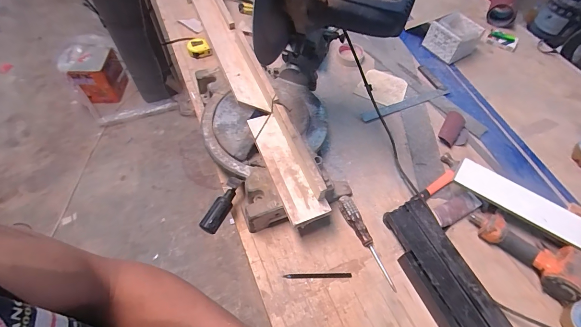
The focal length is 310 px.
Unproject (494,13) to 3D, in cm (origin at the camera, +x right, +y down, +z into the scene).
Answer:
(69.8, -51.2, 105.8)

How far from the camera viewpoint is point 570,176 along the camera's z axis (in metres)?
0.78

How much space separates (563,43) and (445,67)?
1763 mm

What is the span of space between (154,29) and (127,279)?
4.609 feet

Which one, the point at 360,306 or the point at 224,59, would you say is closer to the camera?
the point at 360,306

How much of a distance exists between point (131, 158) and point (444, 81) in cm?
145.8

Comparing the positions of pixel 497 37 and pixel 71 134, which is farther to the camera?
pixel 71 134

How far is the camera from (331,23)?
532 mm

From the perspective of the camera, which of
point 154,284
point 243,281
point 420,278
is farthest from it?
point 243,281

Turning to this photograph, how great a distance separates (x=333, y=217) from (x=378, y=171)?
6.68 inches

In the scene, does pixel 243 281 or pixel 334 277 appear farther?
pixel 243 281

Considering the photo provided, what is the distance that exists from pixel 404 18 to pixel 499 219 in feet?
1.56

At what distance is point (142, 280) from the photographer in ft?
1.15

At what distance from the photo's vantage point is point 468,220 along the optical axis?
0.70 m

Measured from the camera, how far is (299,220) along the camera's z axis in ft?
1.96

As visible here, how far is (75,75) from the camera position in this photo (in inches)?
64.61

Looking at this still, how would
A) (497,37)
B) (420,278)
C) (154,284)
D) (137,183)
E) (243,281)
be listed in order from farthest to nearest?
1. (137,183)
2. (243,281)
3. (497,37)
4. (420,278)
5. (154,284)

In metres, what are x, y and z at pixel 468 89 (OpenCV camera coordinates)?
(0.529, -0.219, 0.917)

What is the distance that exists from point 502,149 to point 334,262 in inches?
21.82

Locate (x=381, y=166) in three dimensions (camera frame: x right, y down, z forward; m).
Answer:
(0.227, 0.007, 0.768)

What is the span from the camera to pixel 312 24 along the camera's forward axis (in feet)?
1.78

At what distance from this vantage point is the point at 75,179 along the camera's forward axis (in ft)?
5.17

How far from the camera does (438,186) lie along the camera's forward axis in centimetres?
73.6
